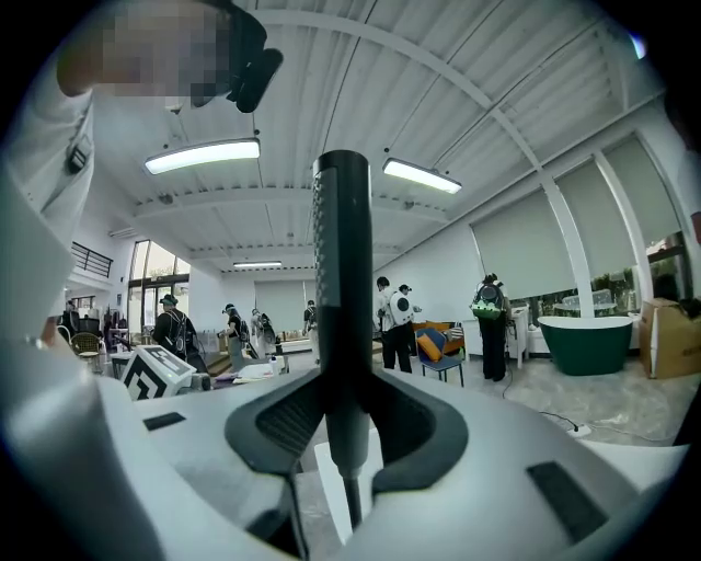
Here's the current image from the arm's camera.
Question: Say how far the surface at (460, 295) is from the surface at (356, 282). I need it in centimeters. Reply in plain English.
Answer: The Euclidean distance from the surface at (460, 295) to the surface at (356, 282) measures 380 centimetres.

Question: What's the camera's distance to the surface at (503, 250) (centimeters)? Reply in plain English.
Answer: The distance from the camera to the surface at (503, 250) is 225 centimetres.

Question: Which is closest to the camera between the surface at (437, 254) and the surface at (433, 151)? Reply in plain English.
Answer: When the surface at (437, 254) and the surface at (433, 151) are compared by distance to the camera, the closer is the surface at (433, 151).

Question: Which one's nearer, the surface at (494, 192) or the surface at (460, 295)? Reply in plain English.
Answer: From the camera's viewpoint, the closer of the surface at (494, 192) and the surface at (460, 295) is the surface at (494, 192).

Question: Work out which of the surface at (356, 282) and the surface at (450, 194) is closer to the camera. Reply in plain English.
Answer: Between the surface at (356, 282) and the surface at (450, 194), the one that comes first in depth is the surface at (356, 282).

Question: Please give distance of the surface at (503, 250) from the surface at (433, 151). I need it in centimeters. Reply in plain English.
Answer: As the crow flies, the surface at (503, 250) to the surface at (433, 151) is 205 centimetres.

